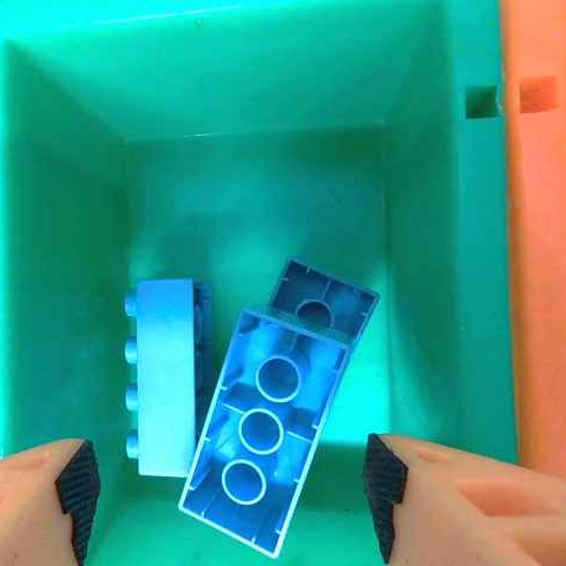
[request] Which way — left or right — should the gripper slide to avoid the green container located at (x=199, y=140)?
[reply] right
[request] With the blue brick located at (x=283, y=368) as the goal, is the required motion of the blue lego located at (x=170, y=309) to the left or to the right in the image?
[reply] right
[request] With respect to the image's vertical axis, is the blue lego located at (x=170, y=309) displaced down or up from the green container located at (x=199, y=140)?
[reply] down
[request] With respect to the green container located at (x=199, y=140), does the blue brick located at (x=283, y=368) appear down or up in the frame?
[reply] down
